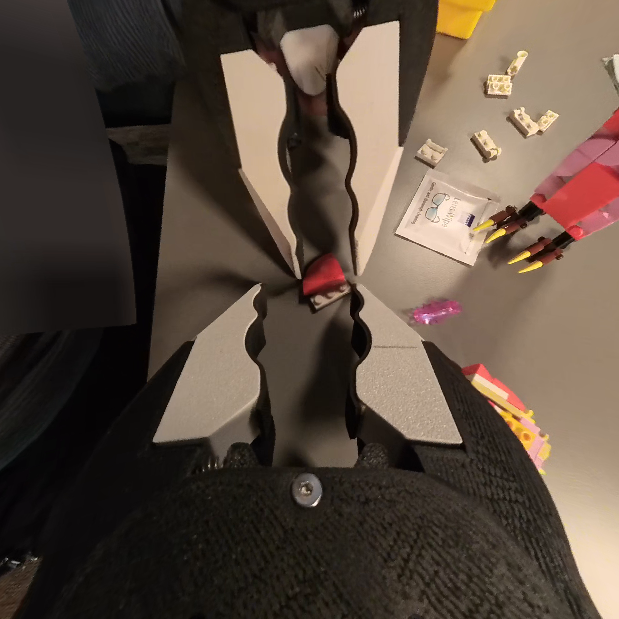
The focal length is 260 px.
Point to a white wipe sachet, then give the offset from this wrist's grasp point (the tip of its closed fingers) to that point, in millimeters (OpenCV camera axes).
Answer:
(442, 214), offset (85, -47, 12)

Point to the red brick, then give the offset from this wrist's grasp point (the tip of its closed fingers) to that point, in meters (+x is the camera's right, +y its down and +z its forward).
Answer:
(322, 276), offset (0.008, -0.005, -0.006)

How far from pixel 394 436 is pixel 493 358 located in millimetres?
110

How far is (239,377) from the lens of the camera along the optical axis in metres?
0.079

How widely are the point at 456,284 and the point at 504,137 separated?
123 millimetres

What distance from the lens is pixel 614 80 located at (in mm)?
196

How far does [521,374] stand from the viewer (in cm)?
13.8

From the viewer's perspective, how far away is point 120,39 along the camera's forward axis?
0.184 m

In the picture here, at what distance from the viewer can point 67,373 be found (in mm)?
186

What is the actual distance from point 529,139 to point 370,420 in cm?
23.4

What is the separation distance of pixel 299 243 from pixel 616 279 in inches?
7.28

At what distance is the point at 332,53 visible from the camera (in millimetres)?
118

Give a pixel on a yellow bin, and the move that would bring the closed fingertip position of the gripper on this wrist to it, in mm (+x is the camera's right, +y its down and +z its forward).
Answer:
[465,16], offset (120, -211, 46)

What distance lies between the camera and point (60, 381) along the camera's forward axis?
7.20 inches

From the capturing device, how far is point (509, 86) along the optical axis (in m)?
0.193

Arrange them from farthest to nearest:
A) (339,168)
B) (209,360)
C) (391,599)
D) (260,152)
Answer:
(339,168), (260,152), (209,360), (391,599)

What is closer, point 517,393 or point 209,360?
point 209,360

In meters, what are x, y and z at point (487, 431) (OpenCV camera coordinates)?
(0.044, 0.030, 0.064)

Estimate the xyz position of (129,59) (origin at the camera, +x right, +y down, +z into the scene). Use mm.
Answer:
(-135, -188, 195)

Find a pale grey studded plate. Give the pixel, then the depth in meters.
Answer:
[329,296], 0.150 meters

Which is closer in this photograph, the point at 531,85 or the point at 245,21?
the point at 245,21
